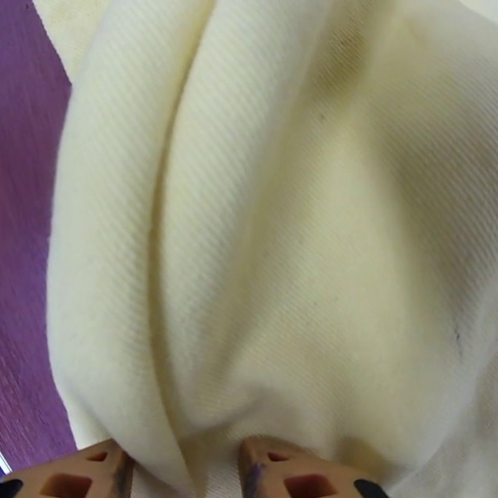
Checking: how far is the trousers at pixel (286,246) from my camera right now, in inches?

~2.8 inches

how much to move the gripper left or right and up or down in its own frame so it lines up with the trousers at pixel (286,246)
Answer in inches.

right by 0.6 inches and up by 2.2 inches

